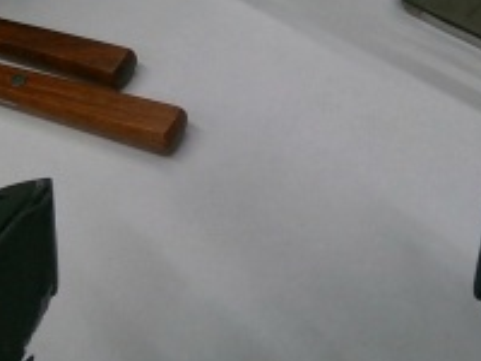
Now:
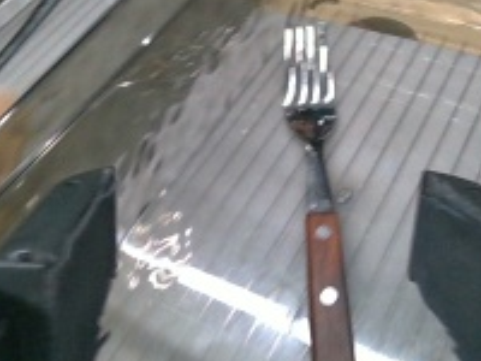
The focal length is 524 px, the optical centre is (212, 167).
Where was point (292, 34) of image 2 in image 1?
out of view
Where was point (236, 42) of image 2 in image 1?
out of view
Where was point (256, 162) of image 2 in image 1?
out of view
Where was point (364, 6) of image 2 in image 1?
out of view
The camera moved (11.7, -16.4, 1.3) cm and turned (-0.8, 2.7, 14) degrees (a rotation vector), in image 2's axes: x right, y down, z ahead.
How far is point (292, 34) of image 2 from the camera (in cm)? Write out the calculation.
In image 1: out of view, so can't triangulate
Depth ≈ 29.2 cm
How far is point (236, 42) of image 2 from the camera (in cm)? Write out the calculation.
In image 1: out of view, so can't triangulate
Depth ≈ 25.8 cm
